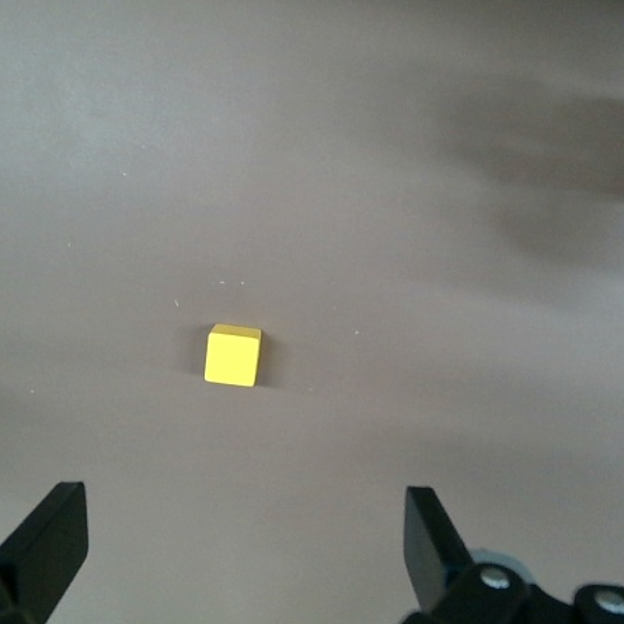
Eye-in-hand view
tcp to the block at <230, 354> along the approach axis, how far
371 millimetres in the pointing direction.
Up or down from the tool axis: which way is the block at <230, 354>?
It's down.
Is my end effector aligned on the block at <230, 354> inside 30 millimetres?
no
